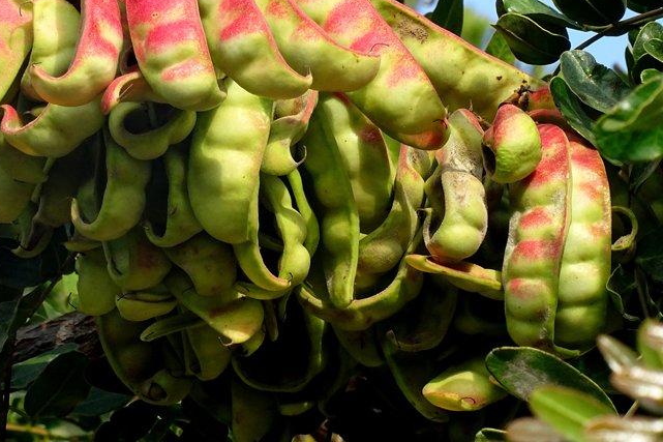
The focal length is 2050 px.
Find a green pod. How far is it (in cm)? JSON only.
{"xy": [537, 244], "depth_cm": 63.7}
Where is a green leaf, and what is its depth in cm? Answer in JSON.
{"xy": [538, 373], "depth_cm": 62.6}
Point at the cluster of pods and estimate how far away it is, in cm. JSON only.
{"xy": [264, 165], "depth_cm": 63.2}
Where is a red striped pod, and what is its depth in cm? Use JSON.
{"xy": [348, 27], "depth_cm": 62.6}
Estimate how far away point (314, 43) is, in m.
0.61
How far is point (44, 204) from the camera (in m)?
0.65
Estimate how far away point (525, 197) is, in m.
0.65
